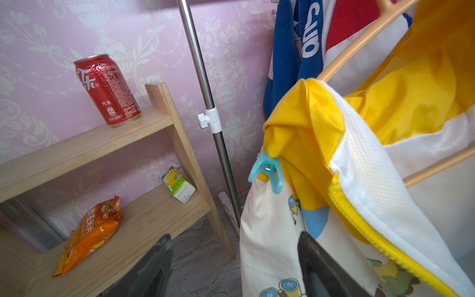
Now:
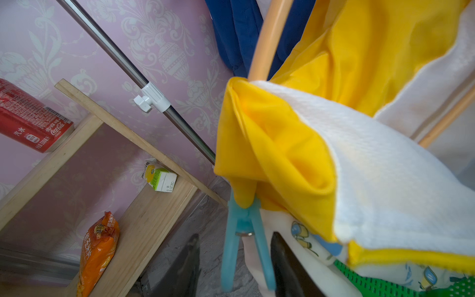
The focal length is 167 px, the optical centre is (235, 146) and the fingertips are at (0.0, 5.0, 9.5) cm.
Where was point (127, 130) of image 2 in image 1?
[185, 137]
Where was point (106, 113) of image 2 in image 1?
[178, 117]
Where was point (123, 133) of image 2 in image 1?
[181, 138]
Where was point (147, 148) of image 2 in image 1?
[191, 157]
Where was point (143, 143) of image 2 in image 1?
[190, 152]
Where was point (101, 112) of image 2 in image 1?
[176, 116]
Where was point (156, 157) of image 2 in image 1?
[190, 167]
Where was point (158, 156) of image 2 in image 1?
[195, 167]
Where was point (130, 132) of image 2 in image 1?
[186, 139]
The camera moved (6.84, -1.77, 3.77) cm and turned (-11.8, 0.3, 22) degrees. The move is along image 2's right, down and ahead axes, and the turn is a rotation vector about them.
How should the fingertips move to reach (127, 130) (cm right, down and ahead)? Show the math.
Same point in image 1: (185, 137)
Lens distortion: small
With the camera's turn undone = (185, 137) rotated by (11.8, -0.3, -22) degrees = (177, 123)
Disparity in x = 177 - 127 = 50 px
Pixels from centre = 177 - 235 = -58 px
Depth = (focal length * move right - pixels from centre * move ahead) / disparity = (167 * 6.84 - (-58) * 3.77) / 50 = (1142.28 - (-218.66)) / 50 = 1360.94 / 50 = 27.2 cm
Right of the camera: about -17.8 cm
Down from the camera: about -2.4 cm
Offset = (right, down, depth) - fingertips = (-17.8, -2.4, 27.2) - (0.0, 5.0, 9.5) = (-17.8, -7.4, 17.7) cm
Between the fingers? no
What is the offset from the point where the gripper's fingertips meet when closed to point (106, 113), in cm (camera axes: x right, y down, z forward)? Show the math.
Same point in image 1: (178, 117)
Lens distortion: small
With the camera's turn undone = (178, 117) rotated by (11.8, -0.3, -22) degrees = (161, 106)
Disparity in x = 161 - 106 = 55 px
Pixels from centre = 161 - 235 = -74 px
Depth = (focal length * move right - pixels from centre * move ahead) / disparity = (167 * 6.84 - (-74) * 3.77) / 55 = (1142.28 - (-278.98)) / 55 = 1421.26 / 55 = 25.8 cm
Right of the camera: about -20.1 cm
Down from the camera: about -4.7 cm
Offset = (right, down, depth) - fingertips = (-20.1, -4.7, 25.8) - (0.0, 5.0, 9.5) = (-20.1, -9.7, 16.3) cm
Between the fingers? no
